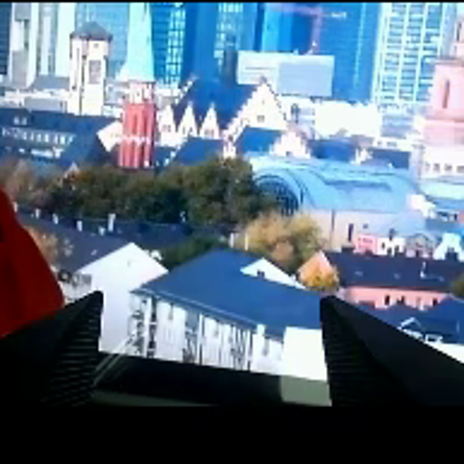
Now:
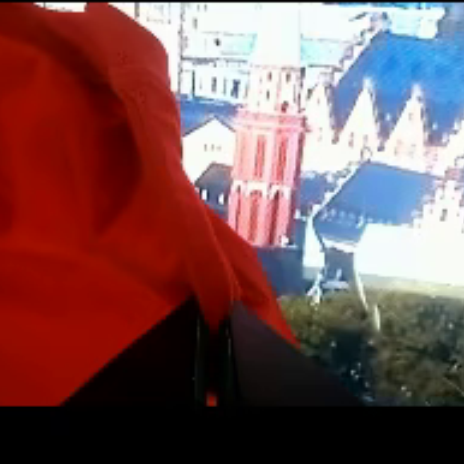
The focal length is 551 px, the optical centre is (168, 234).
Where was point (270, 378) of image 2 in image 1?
on the gripper
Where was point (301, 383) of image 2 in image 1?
on the gripper
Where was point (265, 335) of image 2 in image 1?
on the gripper
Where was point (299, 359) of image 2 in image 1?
on the gripper
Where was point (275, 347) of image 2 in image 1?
on the gripper
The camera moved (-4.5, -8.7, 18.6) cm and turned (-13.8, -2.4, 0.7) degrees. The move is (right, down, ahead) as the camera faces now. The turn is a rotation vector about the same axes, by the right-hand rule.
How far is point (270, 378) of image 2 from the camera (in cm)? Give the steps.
In image 1: it moves with the camera, so can't triangulate
Depth ≈ 11.5 cm
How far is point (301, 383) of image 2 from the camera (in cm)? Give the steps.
In image 1: it moves with the camera, so can't triangulate
Depth ≈ 11.1 cm
